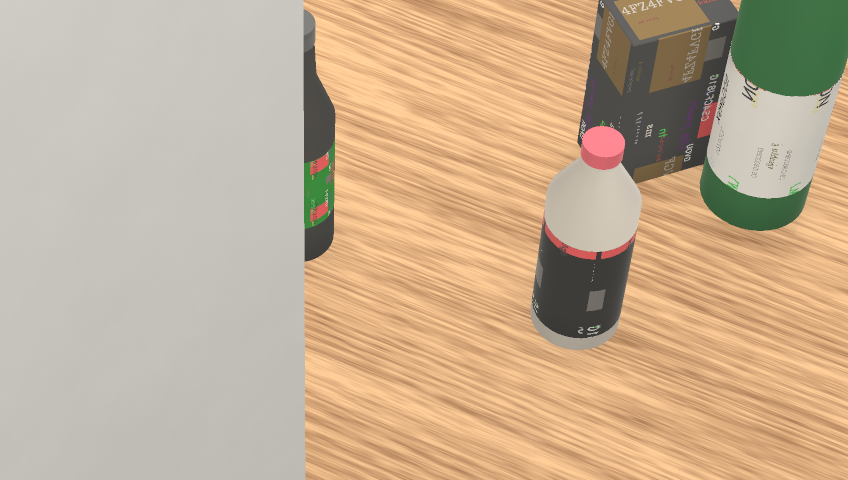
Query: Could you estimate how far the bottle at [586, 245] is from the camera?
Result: 1.39 m
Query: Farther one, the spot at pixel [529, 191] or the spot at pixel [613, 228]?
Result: The spot at pixel [529, 191]
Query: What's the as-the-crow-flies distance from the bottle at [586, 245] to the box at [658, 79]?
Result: 0.19 m
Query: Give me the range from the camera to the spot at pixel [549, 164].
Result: 1.61 m
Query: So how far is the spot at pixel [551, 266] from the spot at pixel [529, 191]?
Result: 0.17 m
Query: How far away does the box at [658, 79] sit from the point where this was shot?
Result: 1.51 m
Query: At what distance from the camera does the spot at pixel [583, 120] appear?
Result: 1.60 m
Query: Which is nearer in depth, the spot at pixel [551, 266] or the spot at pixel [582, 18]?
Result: The spot at pixel [551, 266]
